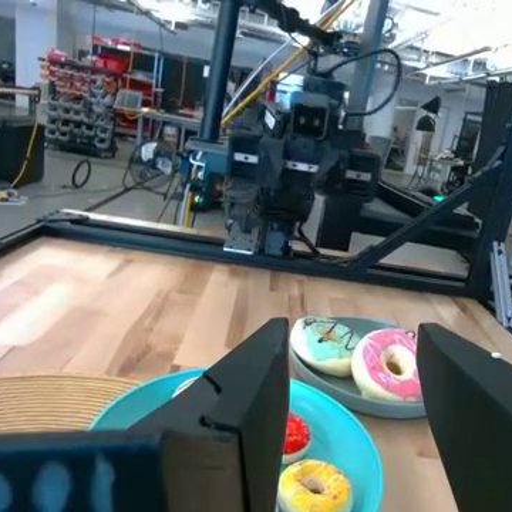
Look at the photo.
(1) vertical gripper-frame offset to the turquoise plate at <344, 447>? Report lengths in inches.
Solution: Around 6.6 in down, I think.
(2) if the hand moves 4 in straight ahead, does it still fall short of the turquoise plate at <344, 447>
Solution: yes
